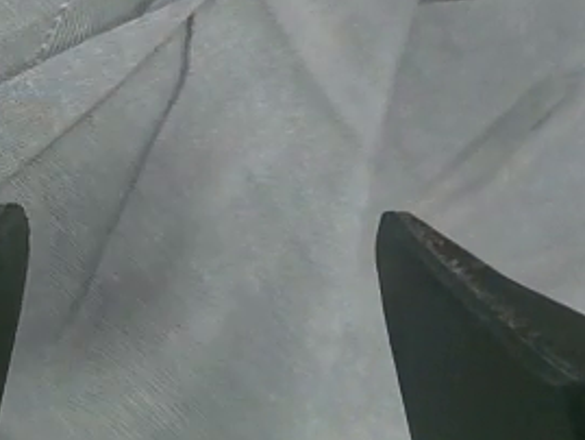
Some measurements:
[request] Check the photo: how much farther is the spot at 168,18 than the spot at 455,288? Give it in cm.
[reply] 8.8
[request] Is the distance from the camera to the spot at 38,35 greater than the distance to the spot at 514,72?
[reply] no
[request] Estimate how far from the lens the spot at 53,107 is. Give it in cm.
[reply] 18.7
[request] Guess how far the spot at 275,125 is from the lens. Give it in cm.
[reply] 22.0
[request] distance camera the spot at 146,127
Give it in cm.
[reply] 20.1
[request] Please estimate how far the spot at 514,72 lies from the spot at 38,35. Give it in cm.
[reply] 14.4
